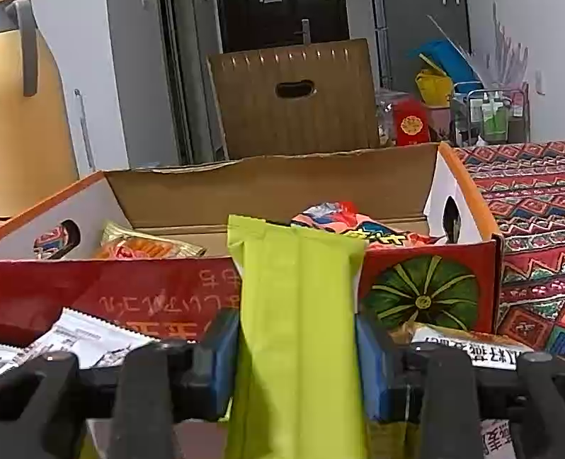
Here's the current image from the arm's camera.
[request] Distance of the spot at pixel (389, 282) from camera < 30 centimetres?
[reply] Yep.
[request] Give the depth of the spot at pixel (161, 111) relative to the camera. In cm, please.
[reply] Around 342.5 centimetres.
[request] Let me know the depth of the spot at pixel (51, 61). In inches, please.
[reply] Around 25.3 inches.
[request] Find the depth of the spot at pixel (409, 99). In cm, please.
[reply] Around 190.9 centimetres.
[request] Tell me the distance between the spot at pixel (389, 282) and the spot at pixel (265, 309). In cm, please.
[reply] Around 12.6 centimetres.
